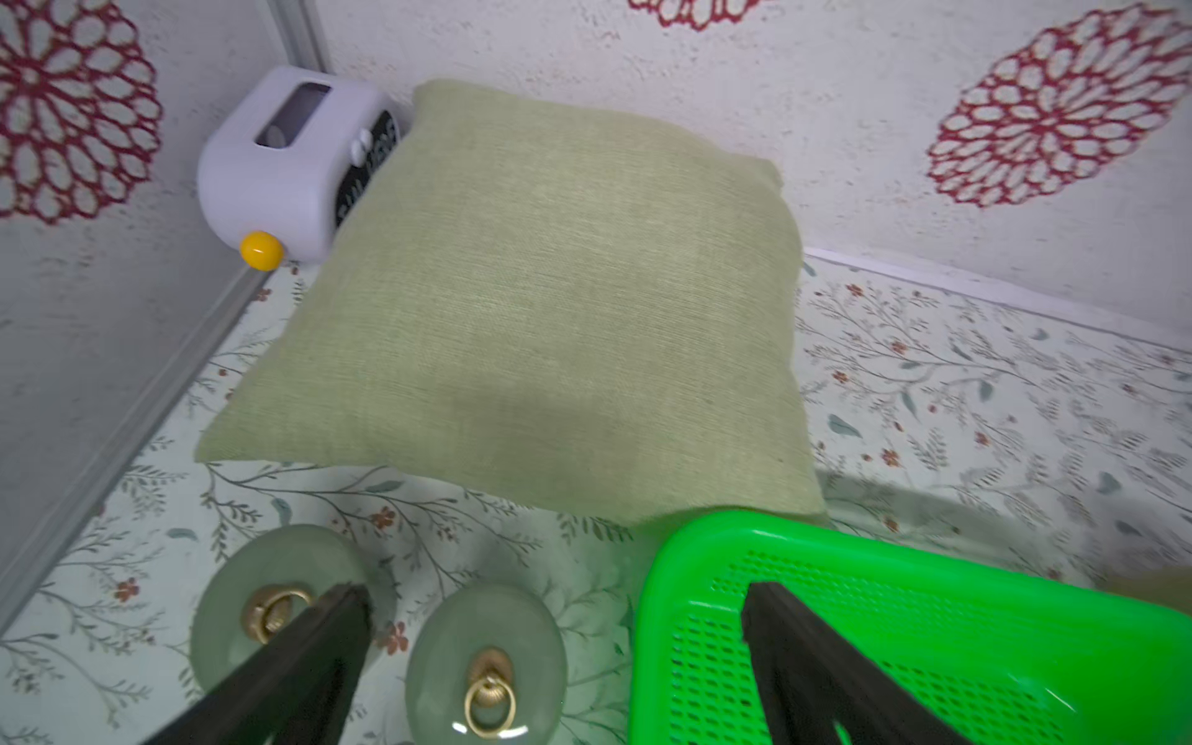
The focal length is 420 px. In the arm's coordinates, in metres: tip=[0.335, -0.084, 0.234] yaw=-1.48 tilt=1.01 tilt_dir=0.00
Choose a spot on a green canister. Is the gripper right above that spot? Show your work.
Green canister: at (485, 663)
Spot straight below the gripper: (534, 619)
Error right in the picture ≈ -0.023 m
Error up in the picture ≈ -0.017 m
Picture right, in the arm's axes = (cos(yaw), sin(yaw)) = (cos(-1.48), sin(-1.48)) = (0.091, -0.996)
Picture up, in the arm's axes = (-sin(yaw), cos(yaw)) = (0.996, 0.091)
Move = error right · picture right + error up · picture up = -0.023 · (0.091, -0.996) + (-0.017) · (0.996, 0.091) = (-0.019, 0.021) m
Goal = tip + move = (0.335, -0.084) + (-0.019, 0.021) = (0.316, -0.063) m
Distance to move = √((-0.019)² + 0.021²) = 0.028 m
Lined up (within 0.02 m)? 0.028 ≥ 0.02, so no
